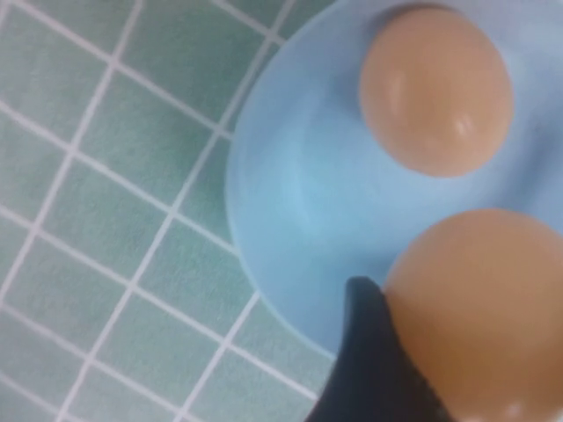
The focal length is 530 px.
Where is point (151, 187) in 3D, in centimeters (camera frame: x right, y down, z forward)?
(-5.2, -1.2, 22.3)

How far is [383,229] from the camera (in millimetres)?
208

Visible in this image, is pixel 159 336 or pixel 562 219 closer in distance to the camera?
pixel 562 219

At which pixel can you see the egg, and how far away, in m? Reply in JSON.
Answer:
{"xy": [493, 308], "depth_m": 0.102}

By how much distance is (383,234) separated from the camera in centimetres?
20.8

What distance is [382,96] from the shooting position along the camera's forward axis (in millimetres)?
158

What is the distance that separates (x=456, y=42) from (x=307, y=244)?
0.289 ft

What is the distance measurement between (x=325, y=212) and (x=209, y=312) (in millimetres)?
71

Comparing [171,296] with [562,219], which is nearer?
[562,219]

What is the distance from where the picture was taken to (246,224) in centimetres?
17.4

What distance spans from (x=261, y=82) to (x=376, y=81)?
0.034 m

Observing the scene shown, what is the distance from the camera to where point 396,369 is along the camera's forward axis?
7.8 cm

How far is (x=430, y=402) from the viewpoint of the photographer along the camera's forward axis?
0.070 meters

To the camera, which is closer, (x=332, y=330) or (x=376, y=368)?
(x=376, y=368)

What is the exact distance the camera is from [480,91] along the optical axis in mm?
151

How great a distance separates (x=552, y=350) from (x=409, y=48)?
92 millimetres

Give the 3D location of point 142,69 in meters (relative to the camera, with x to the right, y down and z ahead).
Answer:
(-0.052, -0.058, 0.210)

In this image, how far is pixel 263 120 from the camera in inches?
6.76
